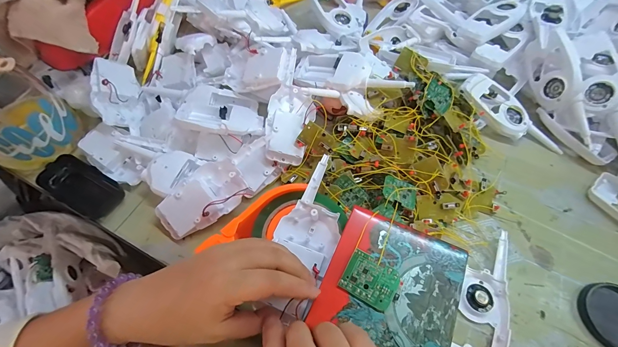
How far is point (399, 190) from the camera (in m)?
0.340
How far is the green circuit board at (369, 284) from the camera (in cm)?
23.3
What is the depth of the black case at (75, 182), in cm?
37.2
